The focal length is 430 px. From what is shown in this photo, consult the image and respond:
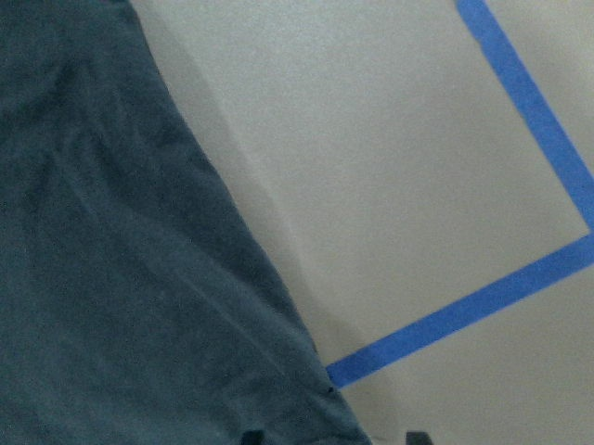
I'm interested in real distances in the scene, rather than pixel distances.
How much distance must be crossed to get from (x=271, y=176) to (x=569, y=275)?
11.6 cm

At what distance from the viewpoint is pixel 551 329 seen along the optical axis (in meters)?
0.155

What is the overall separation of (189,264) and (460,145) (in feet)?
0.377

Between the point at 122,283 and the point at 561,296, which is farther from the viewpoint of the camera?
the point at 122,283

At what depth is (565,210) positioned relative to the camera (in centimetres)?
15.5

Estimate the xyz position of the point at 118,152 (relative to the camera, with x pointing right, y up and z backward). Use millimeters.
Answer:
(-75, 29, -180)

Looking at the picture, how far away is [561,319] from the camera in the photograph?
0.506ft

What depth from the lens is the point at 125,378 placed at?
0.178 m

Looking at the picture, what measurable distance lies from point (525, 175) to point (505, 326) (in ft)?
0.184

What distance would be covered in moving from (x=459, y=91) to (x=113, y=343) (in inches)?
6.75

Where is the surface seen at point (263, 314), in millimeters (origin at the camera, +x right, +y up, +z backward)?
(-14, -37, -167)

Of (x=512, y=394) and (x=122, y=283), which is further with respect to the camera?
(x=122, y=283)

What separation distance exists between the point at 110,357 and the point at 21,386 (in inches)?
1.77

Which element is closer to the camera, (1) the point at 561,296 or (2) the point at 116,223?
(1) the point at 561,296

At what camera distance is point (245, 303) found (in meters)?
0.168

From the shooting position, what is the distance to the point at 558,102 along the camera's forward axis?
0.513ft

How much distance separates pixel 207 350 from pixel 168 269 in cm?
3.6

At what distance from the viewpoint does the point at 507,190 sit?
0.520 feet

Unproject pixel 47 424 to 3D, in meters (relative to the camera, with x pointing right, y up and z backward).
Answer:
(-0.108, -0.088, -0.184)

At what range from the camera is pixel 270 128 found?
174mm

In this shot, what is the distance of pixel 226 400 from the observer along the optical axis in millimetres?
170
